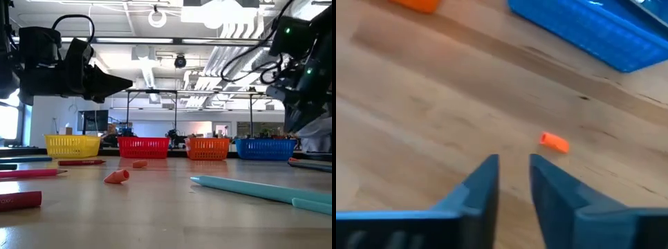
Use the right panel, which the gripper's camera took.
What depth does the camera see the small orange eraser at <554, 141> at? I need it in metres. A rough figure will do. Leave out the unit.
0.18
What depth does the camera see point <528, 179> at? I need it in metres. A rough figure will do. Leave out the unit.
0.18
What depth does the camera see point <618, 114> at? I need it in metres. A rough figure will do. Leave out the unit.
0.19
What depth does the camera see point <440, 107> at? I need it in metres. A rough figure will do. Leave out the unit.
0.19
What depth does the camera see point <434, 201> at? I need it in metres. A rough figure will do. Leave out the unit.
0.17
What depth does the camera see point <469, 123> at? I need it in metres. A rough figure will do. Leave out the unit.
0.18
